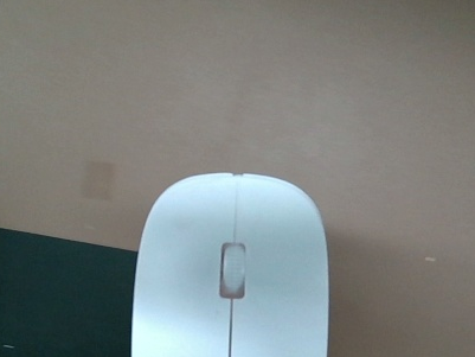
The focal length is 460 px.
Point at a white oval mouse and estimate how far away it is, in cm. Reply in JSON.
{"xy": [229, 335], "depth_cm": 13.6}
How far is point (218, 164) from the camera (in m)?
0.355
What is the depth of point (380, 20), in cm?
33.7
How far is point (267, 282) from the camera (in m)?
0.137
